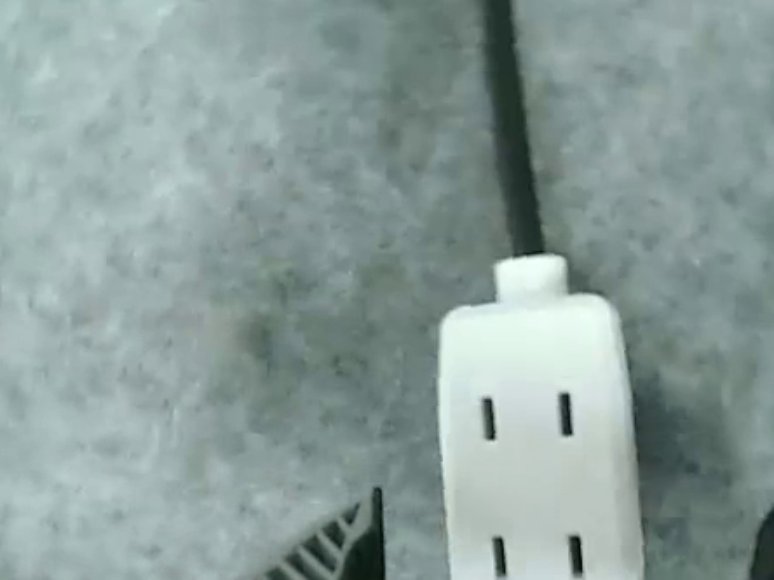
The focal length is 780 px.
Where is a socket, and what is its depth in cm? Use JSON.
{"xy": [537, 457], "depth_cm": 11.4}
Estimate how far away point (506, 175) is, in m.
0.136
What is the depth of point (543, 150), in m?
0.134
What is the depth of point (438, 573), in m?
0.150
